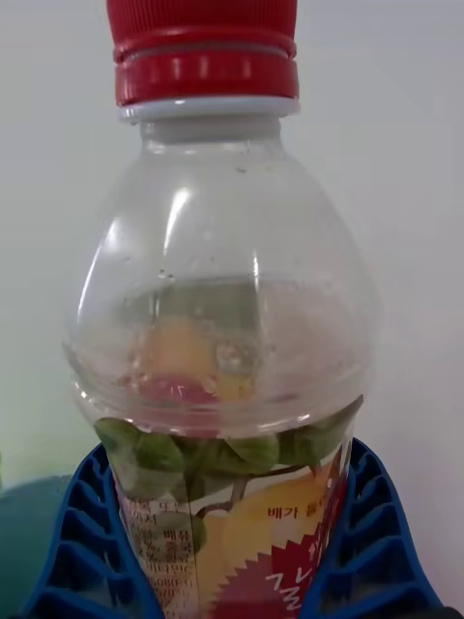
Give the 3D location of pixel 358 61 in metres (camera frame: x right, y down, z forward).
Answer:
(0.092, -0.178, 0.266)

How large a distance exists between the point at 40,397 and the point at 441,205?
347 mm

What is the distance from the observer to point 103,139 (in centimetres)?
30.3

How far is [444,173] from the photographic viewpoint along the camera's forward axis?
0.259 meters

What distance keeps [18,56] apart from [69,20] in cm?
4.9

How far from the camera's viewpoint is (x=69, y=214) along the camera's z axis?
309 millimetres

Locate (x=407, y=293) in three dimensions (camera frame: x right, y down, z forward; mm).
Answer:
(125, -13, 265)

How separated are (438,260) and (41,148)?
0.317 meters

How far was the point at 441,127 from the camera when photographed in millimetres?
260

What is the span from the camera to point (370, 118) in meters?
0.267

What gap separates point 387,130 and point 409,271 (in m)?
0.101

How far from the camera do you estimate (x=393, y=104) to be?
265mm

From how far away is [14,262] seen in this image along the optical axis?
30.9 centimetres

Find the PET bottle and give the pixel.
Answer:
[227,387]

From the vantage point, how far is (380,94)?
266 millimetres
